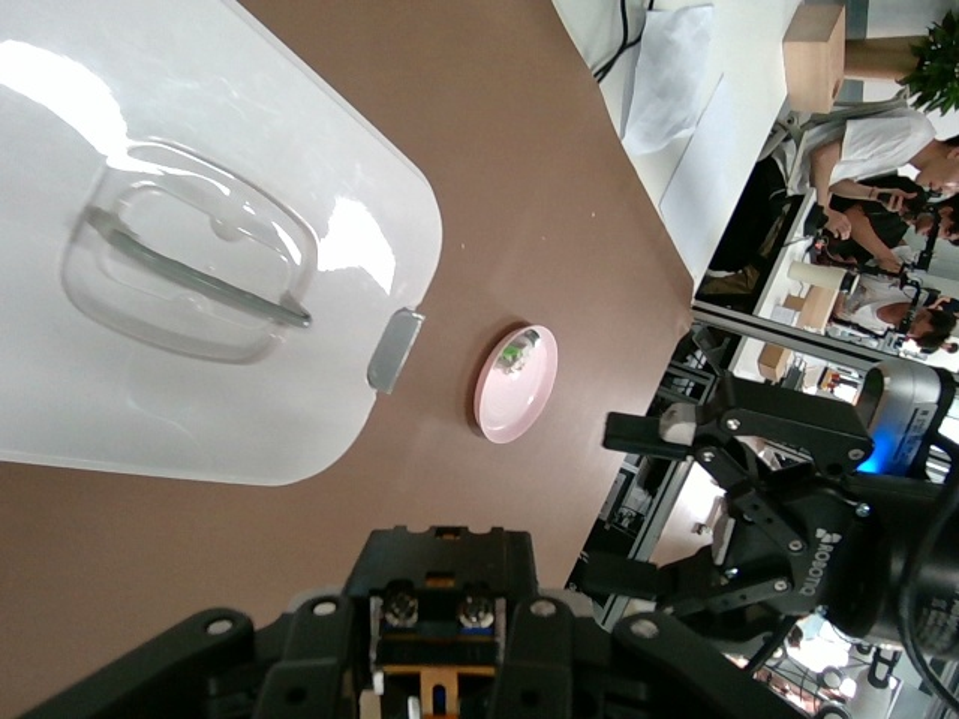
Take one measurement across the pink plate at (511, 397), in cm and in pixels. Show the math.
Physical size ≈ 17.1 cm
Edge pixels: (489, 436), (543, 327)
Apparent size = √((543 - 489)² + (436 - 327)²) = 122 px
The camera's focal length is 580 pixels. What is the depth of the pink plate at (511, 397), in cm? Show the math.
Depth = focal length · physical size / apparent size = 580 · 17.1 / 122 = 81.3 cm
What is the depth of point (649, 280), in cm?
109.3
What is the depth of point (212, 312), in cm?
30.1
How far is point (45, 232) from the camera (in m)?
0.24
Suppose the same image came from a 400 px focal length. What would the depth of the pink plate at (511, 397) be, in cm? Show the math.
Depth = focal length · physical size / apparent size = 400 · 17.1 / 122 = 56.1 cm
